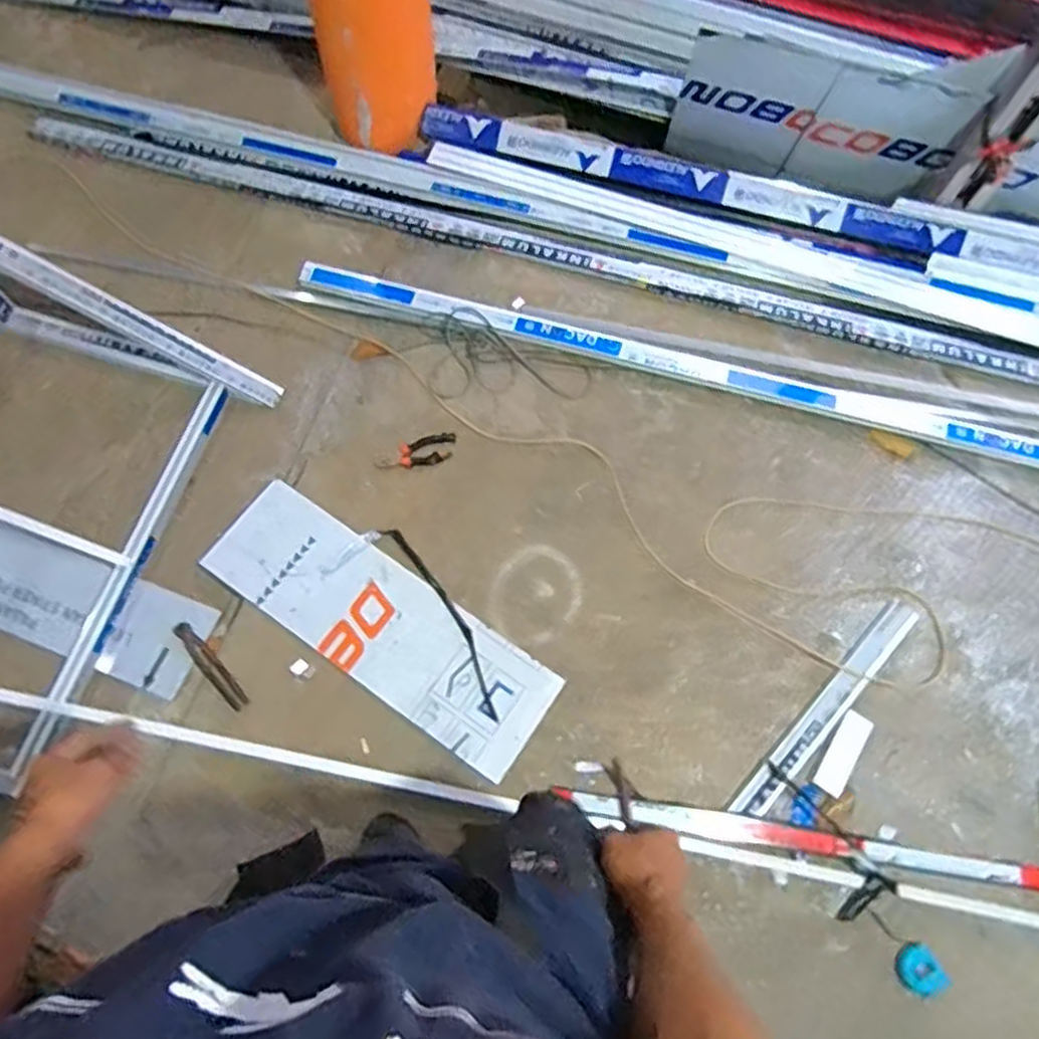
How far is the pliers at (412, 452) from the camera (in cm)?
159.1
